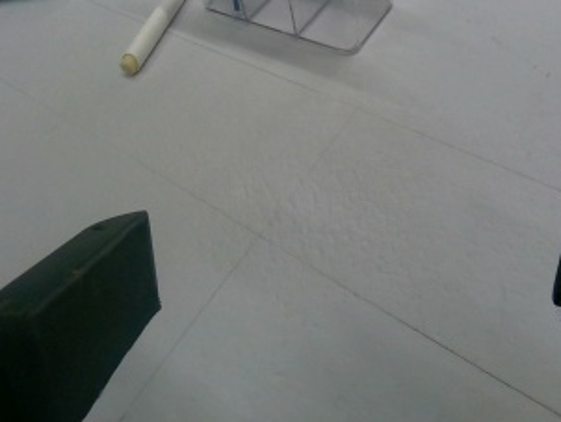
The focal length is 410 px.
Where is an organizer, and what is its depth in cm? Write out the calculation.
Position in the image: (329, 10)
Edge pixels: (227, 14), (385, 14)
Apparent span = 385 - 227 = 158 px
Actual span ~ 10.9 cm
Depth = focal length * actual span / apparent span = 410 * 10.9 / 158 = 28.3 cm
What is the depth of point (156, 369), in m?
0.172
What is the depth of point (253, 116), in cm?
23.7
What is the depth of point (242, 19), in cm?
28.1
